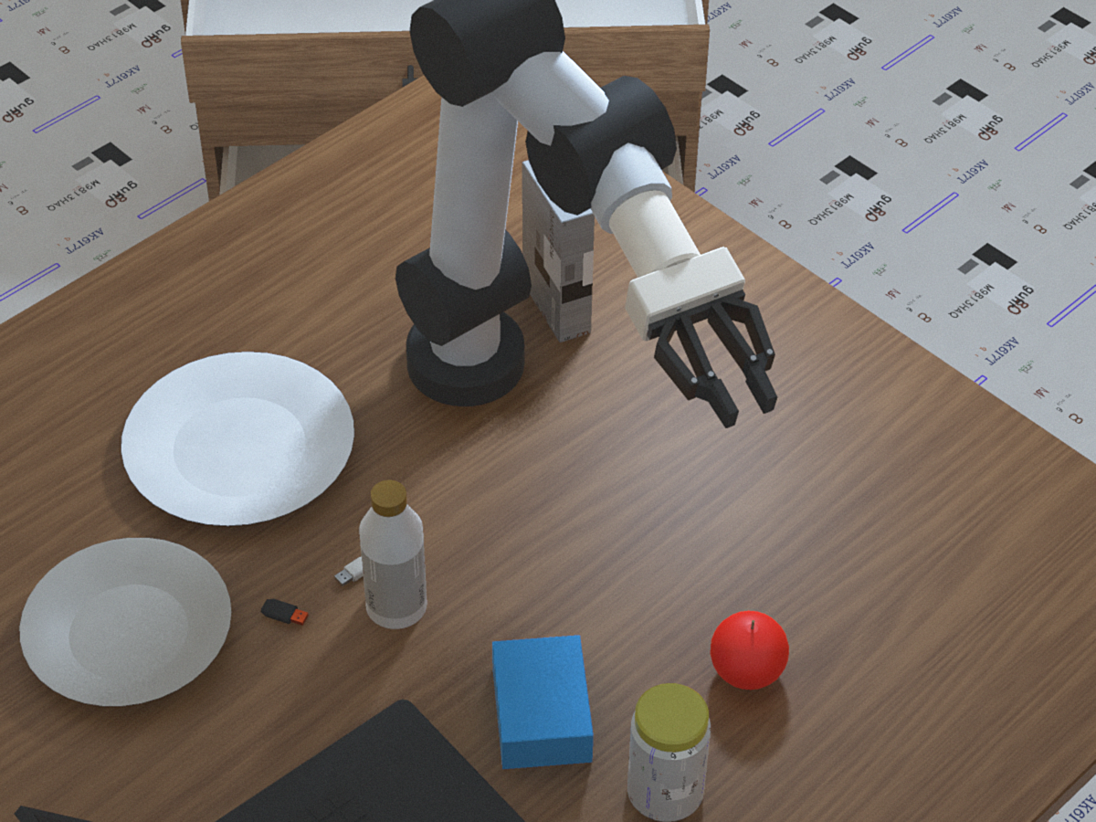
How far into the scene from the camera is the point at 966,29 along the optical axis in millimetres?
3728

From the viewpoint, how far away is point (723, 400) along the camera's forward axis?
1768 millimetres

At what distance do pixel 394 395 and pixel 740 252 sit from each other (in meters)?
0.401

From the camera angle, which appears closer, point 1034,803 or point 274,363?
point 1034,803

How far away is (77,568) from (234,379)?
0.265 meters

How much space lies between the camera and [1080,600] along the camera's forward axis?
199.0 centimetres

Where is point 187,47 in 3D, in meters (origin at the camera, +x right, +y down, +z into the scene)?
(-0.445, -0.449, 2.751)

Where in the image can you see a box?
[558,259]

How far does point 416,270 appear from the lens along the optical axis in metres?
2.050

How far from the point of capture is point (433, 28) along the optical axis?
1802 mm

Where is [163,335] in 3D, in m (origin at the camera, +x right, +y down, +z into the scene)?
(-0.380, -0.075, 2.203)

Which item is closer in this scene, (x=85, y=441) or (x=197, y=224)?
(x=85, y=441)

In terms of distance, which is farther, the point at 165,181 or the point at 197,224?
the point at 165,181

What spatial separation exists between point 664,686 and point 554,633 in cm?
20.1

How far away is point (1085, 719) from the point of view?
1904 mm

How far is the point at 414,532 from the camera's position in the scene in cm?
188.9

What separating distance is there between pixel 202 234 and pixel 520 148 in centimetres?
35.5

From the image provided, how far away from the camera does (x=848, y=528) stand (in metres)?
2.044

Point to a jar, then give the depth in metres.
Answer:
[669,752], 1.755 metres
